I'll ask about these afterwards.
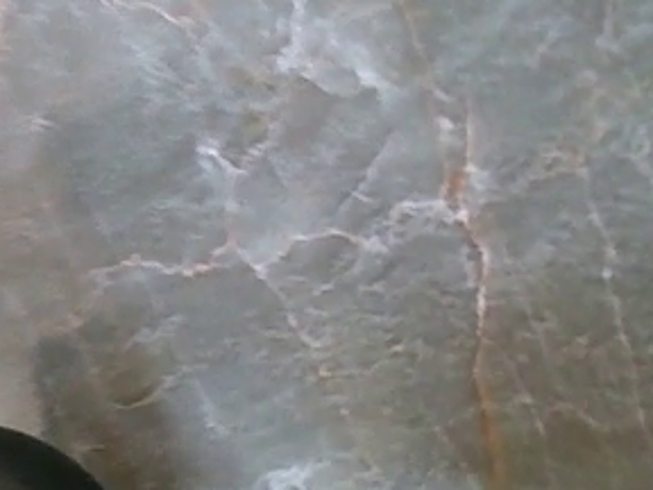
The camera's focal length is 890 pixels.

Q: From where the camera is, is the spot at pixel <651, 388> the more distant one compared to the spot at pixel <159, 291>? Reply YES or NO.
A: NO
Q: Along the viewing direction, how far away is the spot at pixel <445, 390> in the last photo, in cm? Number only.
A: 9.4
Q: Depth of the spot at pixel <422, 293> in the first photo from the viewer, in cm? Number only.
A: 9.3
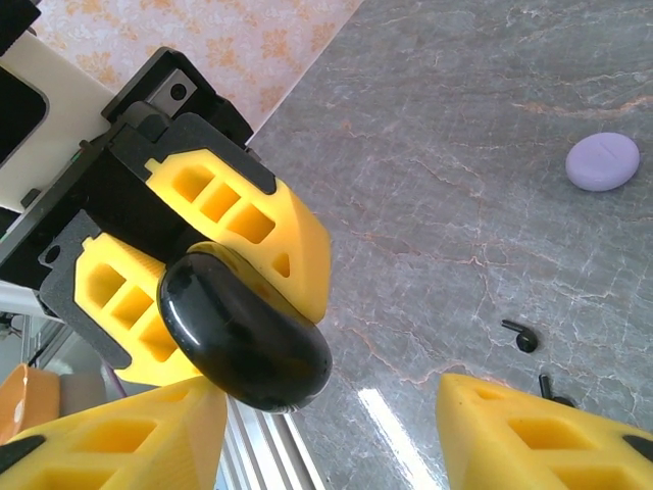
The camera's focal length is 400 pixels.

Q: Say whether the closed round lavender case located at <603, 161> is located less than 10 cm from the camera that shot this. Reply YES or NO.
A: NO
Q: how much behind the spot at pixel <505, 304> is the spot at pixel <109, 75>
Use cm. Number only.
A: 26.4
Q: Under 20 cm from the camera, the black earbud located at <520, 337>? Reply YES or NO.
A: NO
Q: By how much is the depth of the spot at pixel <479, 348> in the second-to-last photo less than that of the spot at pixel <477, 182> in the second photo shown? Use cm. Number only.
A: 30.3
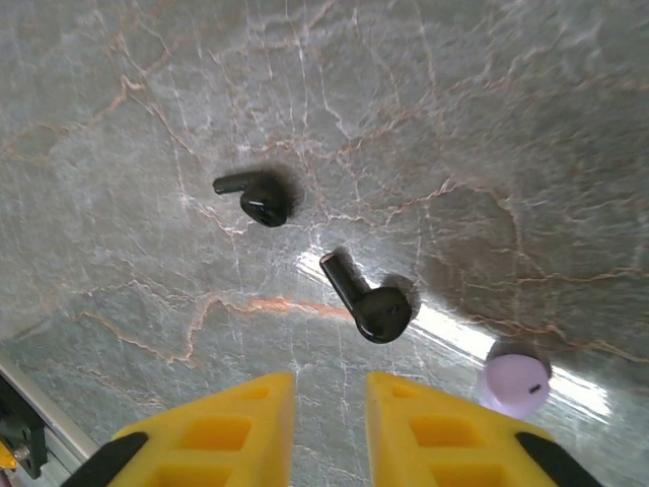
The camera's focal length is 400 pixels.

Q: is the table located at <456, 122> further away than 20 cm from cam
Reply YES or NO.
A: NO
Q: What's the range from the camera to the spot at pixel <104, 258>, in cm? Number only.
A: 20.2
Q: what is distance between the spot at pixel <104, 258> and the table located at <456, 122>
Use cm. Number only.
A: 18.4
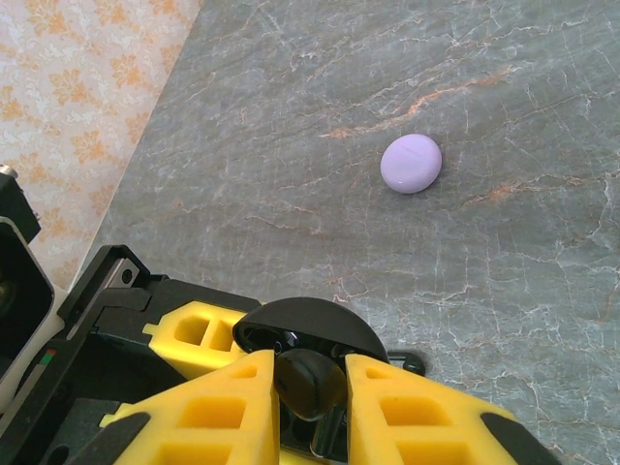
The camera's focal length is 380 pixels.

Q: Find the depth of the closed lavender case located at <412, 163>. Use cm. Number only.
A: 29.7
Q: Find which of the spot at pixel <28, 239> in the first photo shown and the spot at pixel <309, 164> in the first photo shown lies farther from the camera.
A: spot at pixel <28, 239> in the first photo shown
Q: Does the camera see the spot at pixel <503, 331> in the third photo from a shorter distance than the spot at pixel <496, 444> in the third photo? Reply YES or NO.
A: NO
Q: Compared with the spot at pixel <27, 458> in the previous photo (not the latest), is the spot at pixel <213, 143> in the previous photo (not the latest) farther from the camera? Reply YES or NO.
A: NO
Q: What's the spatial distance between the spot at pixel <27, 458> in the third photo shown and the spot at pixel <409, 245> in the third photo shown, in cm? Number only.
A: 39.6
